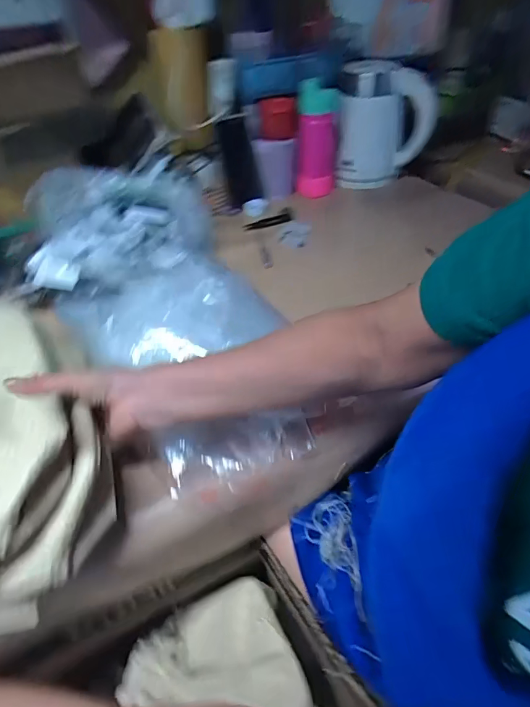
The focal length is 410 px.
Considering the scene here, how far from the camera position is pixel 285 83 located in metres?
0.824

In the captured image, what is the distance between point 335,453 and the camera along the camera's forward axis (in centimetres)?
47.4

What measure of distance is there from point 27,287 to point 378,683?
647mm

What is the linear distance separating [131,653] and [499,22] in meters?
1.424

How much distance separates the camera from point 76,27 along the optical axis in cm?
72.3

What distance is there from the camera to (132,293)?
0.561 metres

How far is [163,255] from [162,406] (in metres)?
0.320

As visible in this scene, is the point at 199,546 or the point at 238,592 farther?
the point at 238,592

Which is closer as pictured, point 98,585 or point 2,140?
point 98,585

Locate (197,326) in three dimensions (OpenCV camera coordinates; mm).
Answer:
(-91, -36, 551)

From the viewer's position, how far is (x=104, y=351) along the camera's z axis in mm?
518

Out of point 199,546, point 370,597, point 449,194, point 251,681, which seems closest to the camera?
point 370,597

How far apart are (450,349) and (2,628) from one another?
0.418 meters

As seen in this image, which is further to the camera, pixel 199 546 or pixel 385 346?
pixel 199 546

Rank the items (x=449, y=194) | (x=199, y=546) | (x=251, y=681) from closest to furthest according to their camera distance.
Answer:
(x=199, y=546) → (x=251, y=681) → (x=449, y=194)

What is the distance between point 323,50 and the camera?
0.868 metres

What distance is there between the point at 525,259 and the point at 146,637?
0.620 m

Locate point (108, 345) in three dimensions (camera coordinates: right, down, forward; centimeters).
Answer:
(-19.9, -1.0, 52.2)

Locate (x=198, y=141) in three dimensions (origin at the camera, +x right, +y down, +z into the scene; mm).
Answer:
(-129, -411, 796)

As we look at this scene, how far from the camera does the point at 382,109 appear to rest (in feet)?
2.747

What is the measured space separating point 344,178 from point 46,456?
810 mm

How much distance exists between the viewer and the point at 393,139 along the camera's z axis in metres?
0.881

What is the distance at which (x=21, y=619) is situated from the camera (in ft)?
1.102
